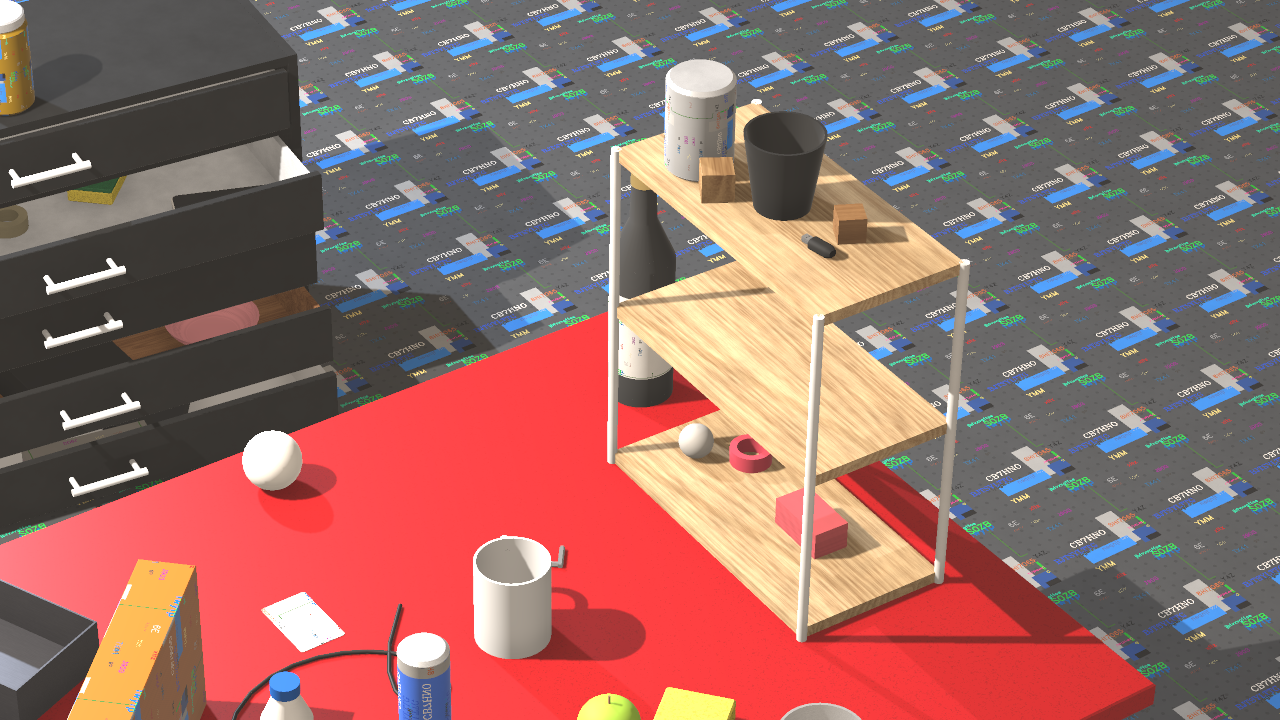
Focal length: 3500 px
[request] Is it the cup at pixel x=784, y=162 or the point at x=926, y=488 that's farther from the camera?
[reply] the point at x=926, y=488
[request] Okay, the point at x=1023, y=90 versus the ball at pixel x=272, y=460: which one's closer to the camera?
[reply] the ball at pixel x=272, y=460
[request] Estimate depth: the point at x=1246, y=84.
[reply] 5.84 m
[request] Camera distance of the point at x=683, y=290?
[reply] 3.86 m
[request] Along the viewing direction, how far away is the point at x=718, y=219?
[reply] 3.61 m
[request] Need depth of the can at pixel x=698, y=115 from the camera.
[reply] 3.62 m
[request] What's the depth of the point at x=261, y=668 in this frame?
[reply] 3.66 m
